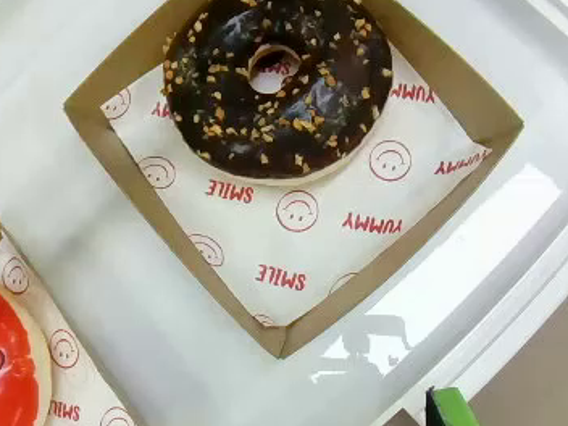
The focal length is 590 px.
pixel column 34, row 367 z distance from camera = 22.4 centimeters
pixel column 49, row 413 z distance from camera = 23.6 centimeters
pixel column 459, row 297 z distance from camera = 23.1 centimeters
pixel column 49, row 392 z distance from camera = 23.4 centimeters
